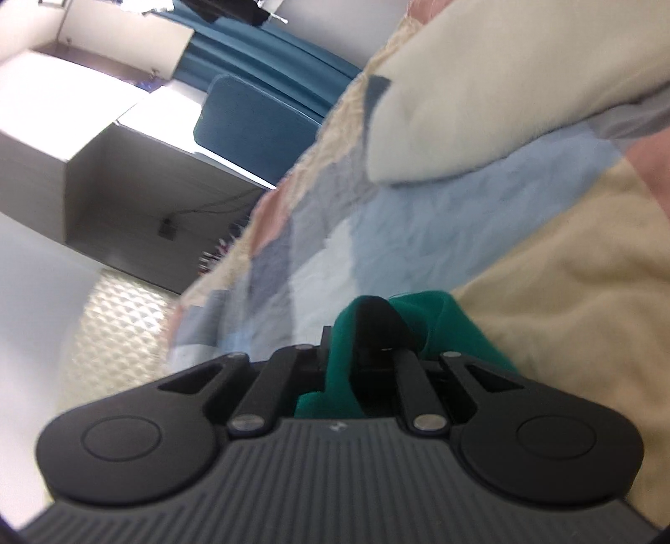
Compute the depth difference, point [212, 98] minus point [585, 201]. Report lengths in centimetres. Tell me briefly.
Answer: Measured from the camera, point [212, 98] sits behind point [585, 201] by 100.0 cm.
Compute the depth difference, point [186, 49] minus point [380, 79]. Report lengths in centimetres. Tell me briefly.
Answer: Measured from the camera, point [186, 49] sits behind point [380, 79] by 118.0 cm.
Compute the depth difference, point [270, 160] minus point [216, 350]. Report lengths in centimetres. Tell me briefly.
Answer: Measured from the camera, point [270, 160] sits behind point [216, 350] by 60.6 cm.
Give me the range from the camera to point [534, 135]. Report lengths in centimetres. Tell me briefly.
Answer: The depth of point [534, 135] is 17.3 cm.
Give me the direct distance from point [380, 79] to point [216, 350]. Report lengths in centimetres. Tell me briefly.
Answer: The estimated distance from point [216, 350] to point [380, 79] is 71.1 cm.
I want to know how far point [585, 201] is from point [186, 49]. Report lengths in centimetres. Tell me briefly.
Answer: The distance from point [585, 201] to point [186, 49] is 228.5 cm.
